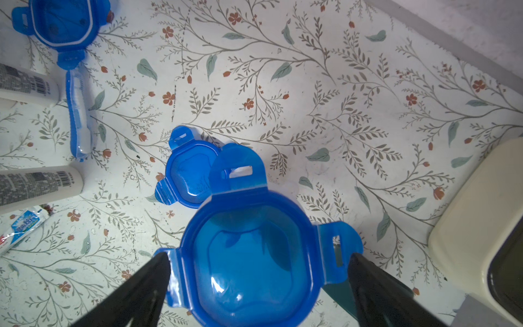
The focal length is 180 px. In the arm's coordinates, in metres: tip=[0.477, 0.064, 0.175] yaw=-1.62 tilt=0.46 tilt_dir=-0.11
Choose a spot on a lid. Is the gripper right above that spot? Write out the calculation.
Lid: pixel (184, 185)
Going straight down, the gripper lands at: (260, 253)
Error right in the picture ≈ -0.100 m
Error up in the picture ≈ 0.016 m
Picture right, in the arm's axes = (cos(yaw), sin(yaw)) = (cos(-1.62), sin(-1.62)) = (-0.049, -0.999)
Picture up, in the arm's axes = (-sin(yaw), cos(yaw)) = (0.999, -0.049)
Move = error right × picture right + error up × picture up = -0.100 × (-0.049, -0.999) + 0.016 × (0.999, -0.049) = (0.021, 0.099) m
Goal = tip + move = (0.477, 0.064) + (0.021, 0.099) = (0.498, 0.163) m
Length of the move = √(0.021² + 0.099²) = 0.101 m
Lined up (within 0.02 m)? 0.101 ≥ 0.02, so no
